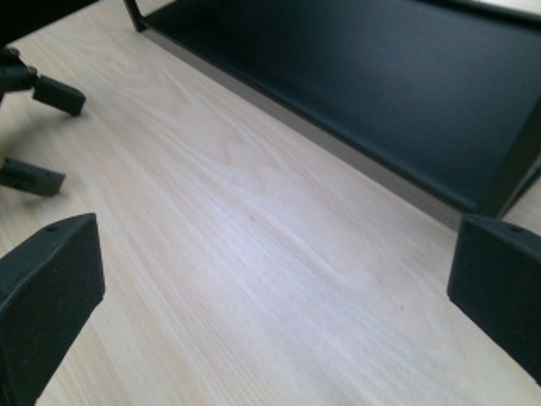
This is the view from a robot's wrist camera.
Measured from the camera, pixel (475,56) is 27 cm away.
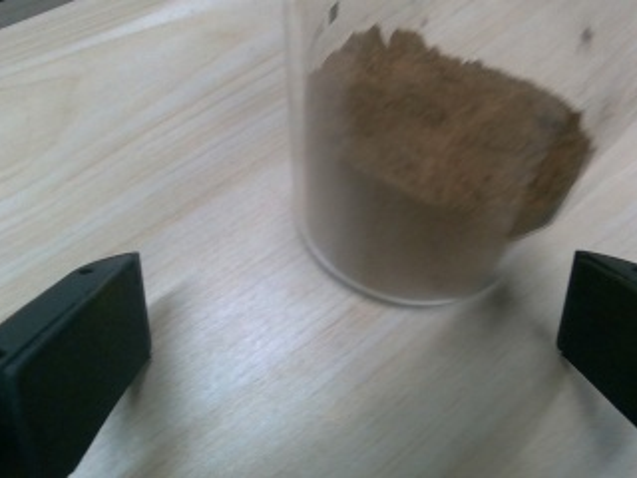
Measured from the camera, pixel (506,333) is 13 cm away.
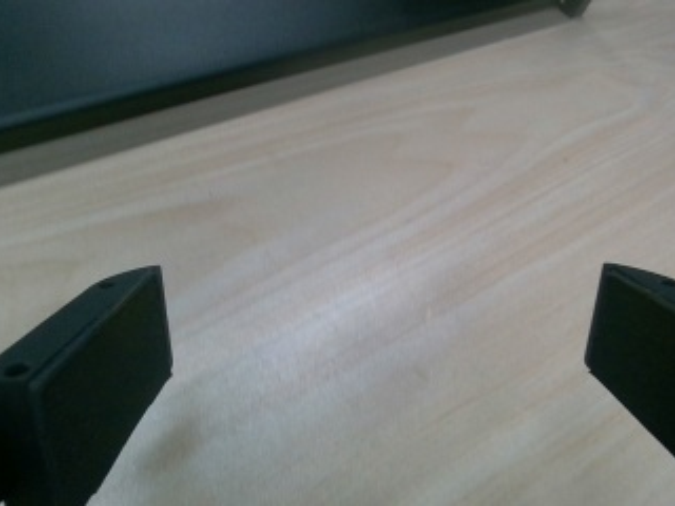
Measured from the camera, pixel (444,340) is 14 cm away.
